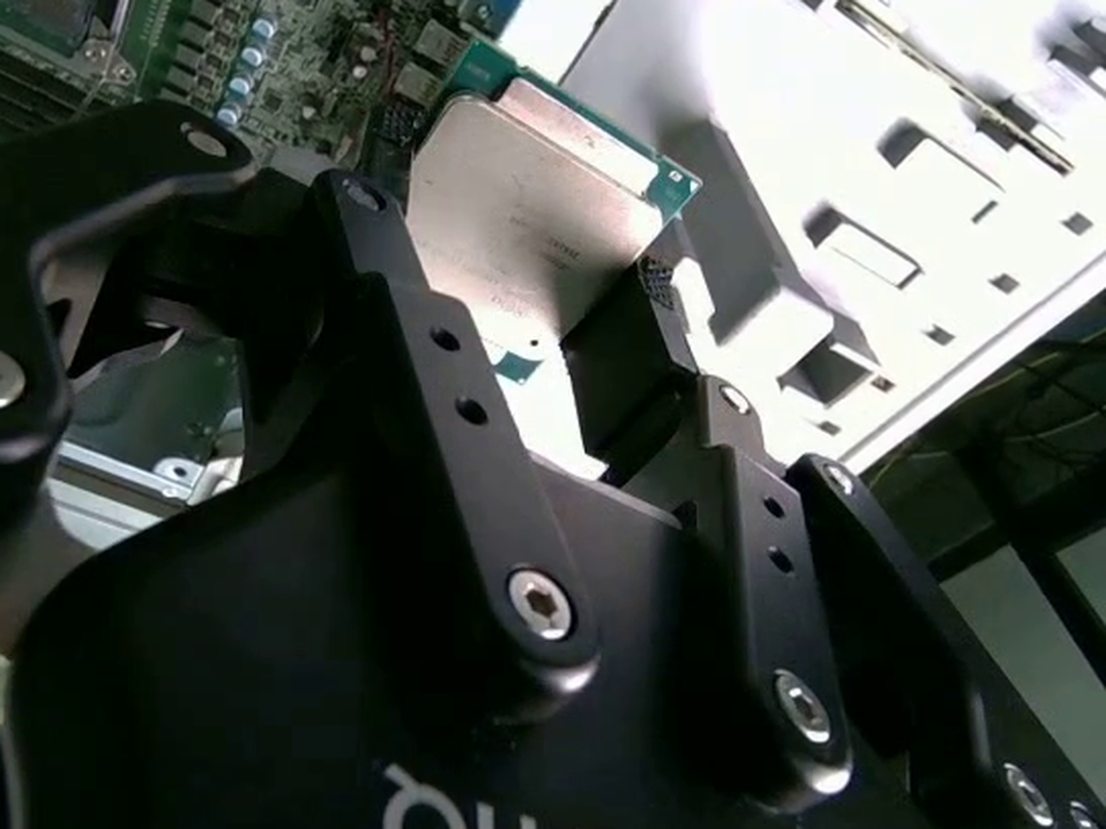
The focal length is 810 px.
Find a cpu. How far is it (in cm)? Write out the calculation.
Pixel: (540, 196)
Edge pixels: (432, 128), (608, 283)
Apparent span = sqrt((608 - 432)**2 + (283 - 128)**2) = 235 px
Actual span ~ 4.4 cm
Distance = focal length * actual span / apparent span = 810 * 4.4 / 235 = 15.2 cm
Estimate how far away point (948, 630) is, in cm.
10.4
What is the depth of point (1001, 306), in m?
0.422
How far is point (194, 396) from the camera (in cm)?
30.3
